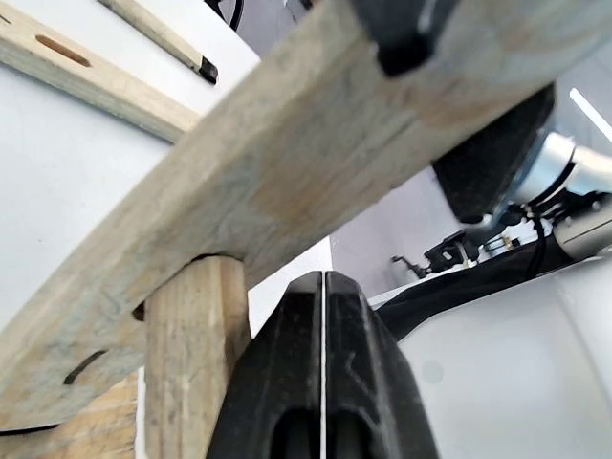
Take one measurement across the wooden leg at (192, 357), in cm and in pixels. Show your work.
True size ≈ 2.3 cm
Edges: (146, 357), (237, 357)
Size in the image = 237 - 146 = 91 px
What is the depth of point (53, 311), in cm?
6.9
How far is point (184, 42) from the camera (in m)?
0.307
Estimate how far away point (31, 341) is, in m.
0.076
